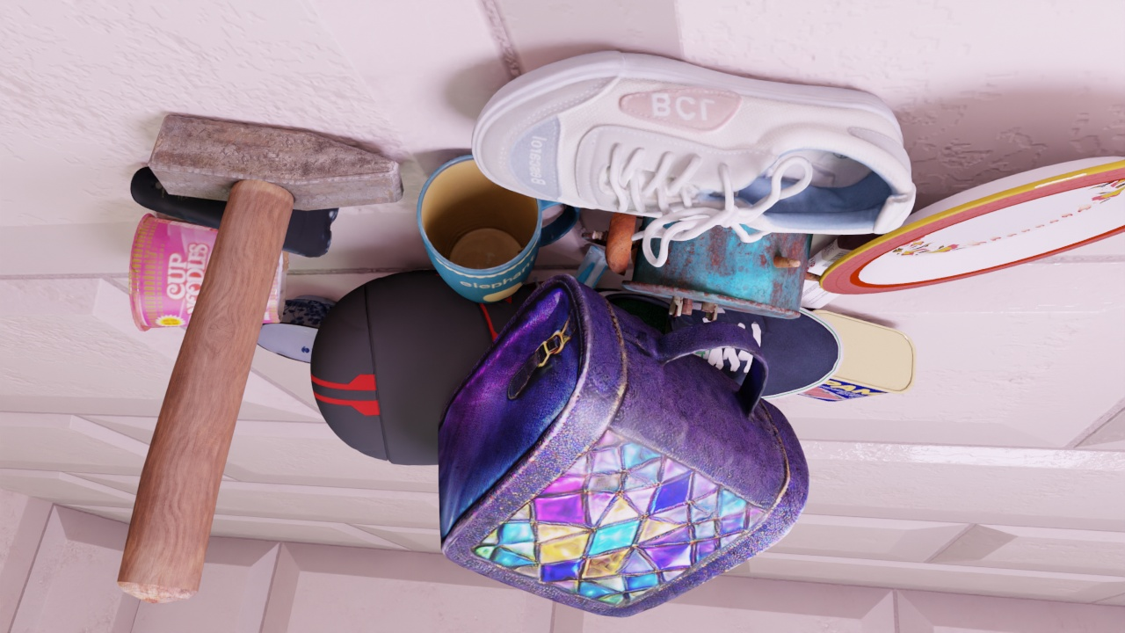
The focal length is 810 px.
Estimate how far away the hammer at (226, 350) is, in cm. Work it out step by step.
Edge pixels: (220, 119), (187, 599)
Real size across the view ≈ 29.3 cm
Size in pixels = √((220 − 187)² + (599 − 119)²) = 481 px
Depth = focal length × real size ÷ size in pixels = 810 × 29.3 ÷ 481 = 49.3 cm
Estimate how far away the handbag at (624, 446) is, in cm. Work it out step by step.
Edge pixels: (439, 460), (806, 460)
Real size across the view ≈ 24.5 cm
Size in pixels = 806 − 439 = 367 px
Depth = focal length × real size ÷ size in pixels = 810 × 24.5 ÷ 367 = 54.1 cm
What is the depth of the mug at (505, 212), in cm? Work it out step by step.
Edge pixels: (431, 175), (560, 238)
Real size across the view ≈ 10.2 cm
Size in pixels = √((560 − 431)² + (238 − 175)²) = 144 px
Depth = focal length × real size ÷ size in pixels = 810 × 10.2 ÷ 144 = 57.4 cm
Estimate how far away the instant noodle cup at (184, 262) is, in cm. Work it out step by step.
Edge pixels: (129, 270), (287, 270)
Real size across the view ≈ 13.2 cm
Size in pixels = 287 − 129 = 158 px
Depth = focal length × real size ÷ size in pixels = 810 × 13.2 ÷ 158 = 67.7 cm
